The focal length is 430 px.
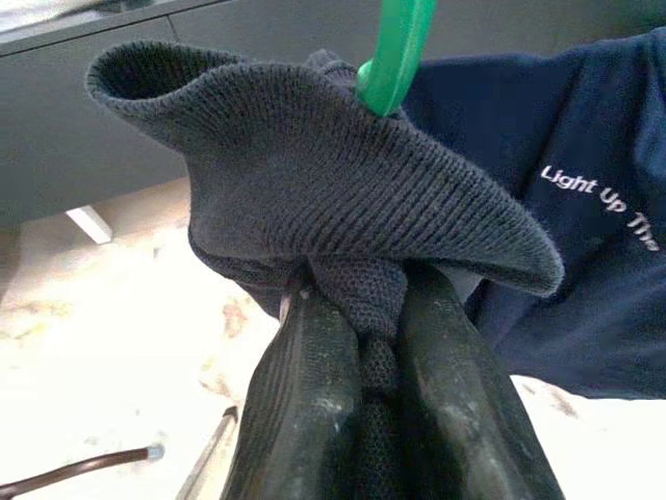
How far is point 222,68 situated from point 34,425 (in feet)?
3.307

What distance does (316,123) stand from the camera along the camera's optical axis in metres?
0.067

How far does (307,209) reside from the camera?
0.226 feet

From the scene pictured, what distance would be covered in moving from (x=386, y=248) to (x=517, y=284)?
30mm

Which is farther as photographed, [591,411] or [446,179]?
[591,411]

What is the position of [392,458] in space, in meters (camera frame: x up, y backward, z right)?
(-0.030, -0.059, 0.008)

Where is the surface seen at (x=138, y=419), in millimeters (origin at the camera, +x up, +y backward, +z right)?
(-325, -794, -382)

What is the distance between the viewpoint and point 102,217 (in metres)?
1.102

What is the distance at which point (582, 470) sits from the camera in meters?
0.687

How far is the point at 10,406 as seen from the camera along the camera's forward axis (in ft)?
2.734

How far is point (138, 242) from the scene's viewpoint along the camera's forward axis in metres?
1.046

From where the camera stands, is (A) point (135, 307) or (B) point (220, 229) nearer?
(B) point (220, 229)

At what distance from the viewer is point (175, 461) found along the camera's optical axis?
74.4cm

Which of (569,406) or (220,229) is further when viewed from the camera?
(569,406)

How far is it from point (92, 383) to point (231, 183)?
94.5 cm

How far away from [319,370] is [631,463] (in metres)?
0.864

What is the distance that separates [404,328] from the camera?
0.065 metres
